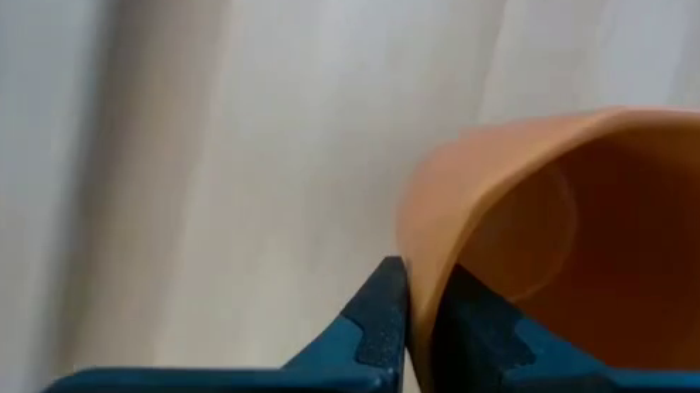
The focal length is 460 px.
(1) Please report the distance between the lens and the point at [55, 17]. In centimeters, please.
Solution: 21.4
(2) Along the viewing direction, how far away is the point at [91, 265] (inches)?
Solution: 10.5
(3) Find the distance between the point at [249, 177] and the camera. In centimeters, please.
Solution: 25.7
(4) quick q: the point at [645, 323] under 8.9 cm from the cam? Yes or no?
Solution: No.
